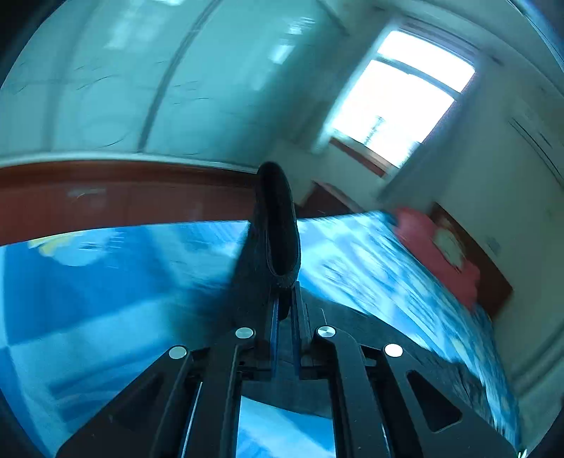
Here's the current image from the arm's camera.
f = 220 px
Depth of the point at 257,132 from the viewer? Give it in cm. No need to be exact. 194 cm
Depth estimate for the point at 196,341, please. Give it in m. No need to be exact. 0.17 m
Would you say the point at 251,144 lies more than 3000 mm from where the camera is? No
